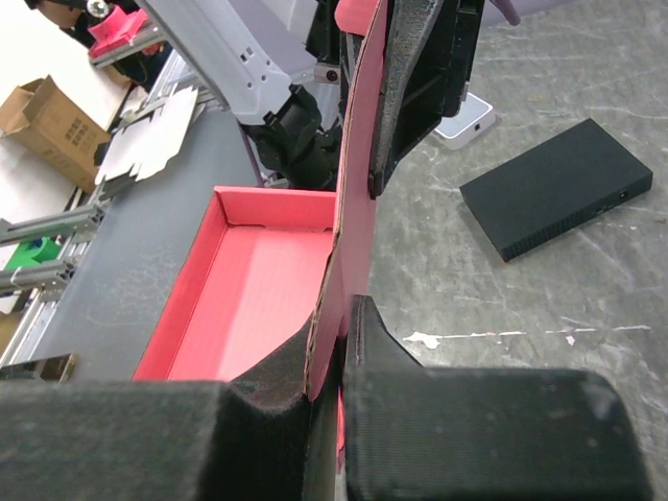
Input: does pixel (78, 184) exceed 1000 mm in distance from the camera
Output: yes
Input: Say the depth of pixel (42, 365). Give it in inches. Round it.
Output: 27 in
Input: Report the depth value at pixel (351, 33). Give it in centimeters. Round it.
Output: 18 cm
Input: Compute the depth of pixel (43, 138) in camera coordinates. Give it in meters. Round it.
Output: 2.44 m
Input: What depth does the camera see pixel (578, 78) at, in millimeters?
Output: 538 mm
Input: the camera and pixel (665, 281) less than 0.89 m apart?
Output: yes
